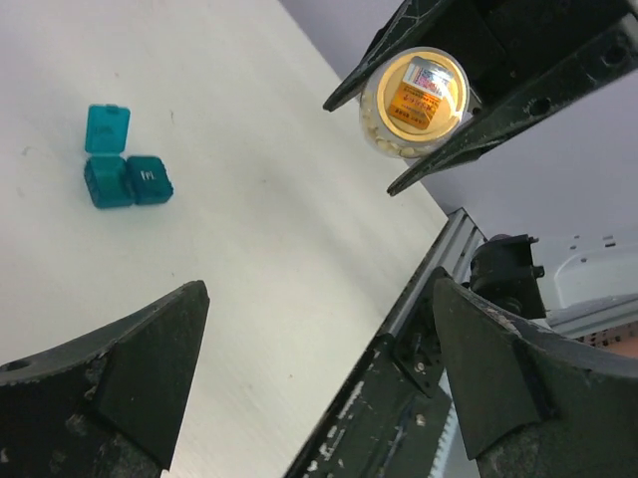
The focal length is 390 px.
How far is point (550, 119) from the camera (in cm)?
60.0
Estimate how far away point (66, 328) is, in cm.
24.5
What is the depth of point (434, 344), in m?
0.46
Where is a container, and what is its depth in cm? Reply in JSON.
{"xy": [415, 99], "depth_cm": 15.9}
